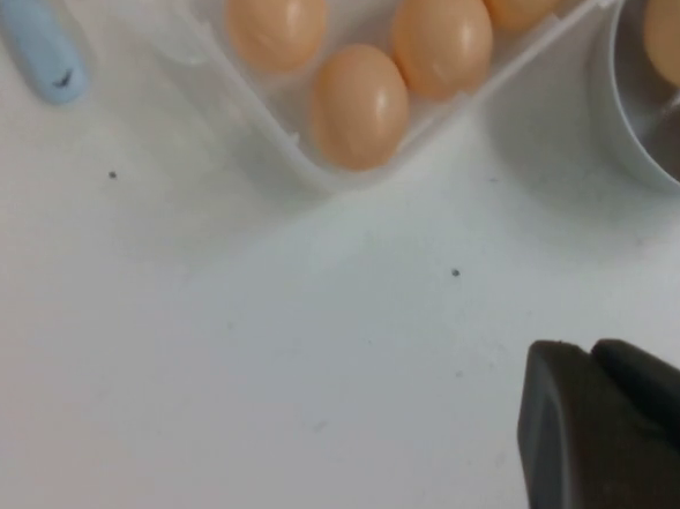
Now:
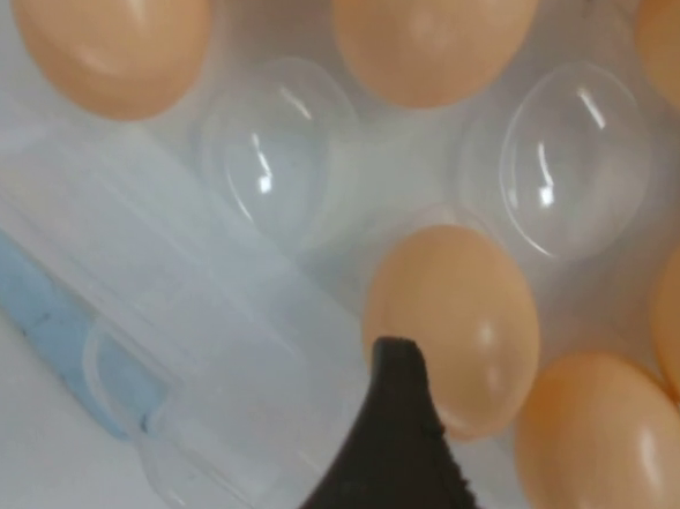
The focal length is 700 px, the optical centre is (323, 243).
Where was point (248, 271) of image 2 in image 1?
[179, 6]
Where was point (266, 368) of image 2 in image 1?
[176, 89]
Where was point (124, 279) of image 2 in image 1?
[89, 9]
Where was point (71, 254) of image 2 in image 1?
out of view
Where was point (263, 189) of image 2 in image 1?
out of view
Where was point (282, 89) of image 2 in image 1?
out of view
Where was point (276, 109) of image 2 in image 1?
out of view
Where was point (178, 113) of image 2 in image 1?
out of view
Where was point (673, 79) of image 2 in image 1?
out of view
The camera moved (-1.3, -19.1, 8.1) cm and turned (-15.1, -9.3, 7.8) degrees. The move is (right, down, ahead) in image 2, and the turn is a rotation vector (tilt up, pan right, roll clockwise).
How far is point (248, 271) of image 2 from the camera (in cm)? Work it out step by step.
Match in image 1: (179, 6)
Lens distortion: small
With the camera's turn undone = (179, 6) rotated by (15.1, 9.3, -7.8) degrees = (236, -198)
Parallax in y = -198 − 271 = -469 px
Pixels from centre = -198 − 243 = -441 px
Depth = (focal length × move down − pixels from centre × move ahead) / parallax = (700 × (-19.1) − (-441) × 8.1) / (-469) = (-13370 − (-3572.1)) / (-469) = -9797.9 / (-469) = 20.9 cm
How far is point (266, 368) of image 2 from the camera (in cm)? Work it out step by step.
Match in image 1: (176, 89)
Lens distortion: small
With the camera's turn undone = (176, 89) rotated by (15.1, 9.3, -7.8) degrees = (250, -99)
Parallax in y = -99 − 368 = -467 px
Pixels from centre = -99 − 243 = -342 px
Depth = (focal length × move down − pixels from centre × move ahead) / parallax = (700 × (-19.1) − (-342) × 8.1) / (-467) = (-13370 − (-2770.2)) / (-467) = -10599.8 / (-467) = 22.7 cm
